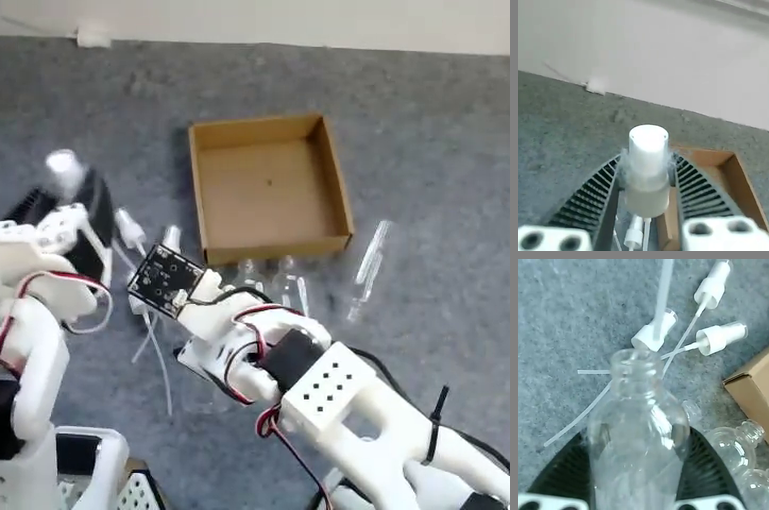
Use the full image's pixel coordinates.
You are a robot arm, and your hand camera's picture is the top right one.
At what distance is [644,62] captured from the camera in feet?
1.563

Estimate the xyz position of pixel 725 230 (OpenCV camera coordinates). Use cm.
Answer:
(2.6, 3.3, 7.6)

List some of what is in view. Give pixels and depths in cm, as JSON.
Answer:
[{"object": "dip tube", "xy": [646, 236], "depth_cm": 32.4}]

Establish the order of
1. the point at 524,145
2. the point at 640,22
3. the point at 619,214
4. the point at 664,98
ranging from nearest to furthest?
the point at 619,214 → the point at 524,145 → the point at 640,22 → the point at 664,98

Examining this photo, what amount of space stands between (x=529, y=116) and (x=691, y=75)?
325 millimetres

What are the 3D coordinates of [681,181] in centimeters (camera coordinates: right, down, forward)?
(1.7, 2.5, 10.6)

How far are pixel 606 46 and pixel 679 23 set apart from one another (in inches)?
5.71

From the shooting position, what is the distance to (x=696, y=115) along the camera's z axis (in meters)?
0.550

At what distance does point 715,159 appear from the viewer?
0.428 meters

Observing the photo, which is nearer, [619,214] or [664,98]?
[619,214]

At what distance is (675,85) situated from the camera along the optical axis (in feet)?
1.661

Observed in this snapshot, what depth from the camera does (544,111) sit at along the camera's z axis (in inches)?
17.58

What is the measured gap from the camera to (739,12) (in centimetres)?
41.4

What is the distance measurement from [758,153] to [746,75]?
0.540 ft

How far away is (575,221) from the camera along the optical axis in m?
0.086

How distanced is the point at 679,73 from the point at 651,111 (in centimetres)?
10.1

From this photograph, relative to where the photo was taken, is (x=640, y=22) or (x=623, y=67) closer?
(x=640, y=22)

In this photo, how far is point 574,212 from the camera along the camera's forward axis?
0.295ft
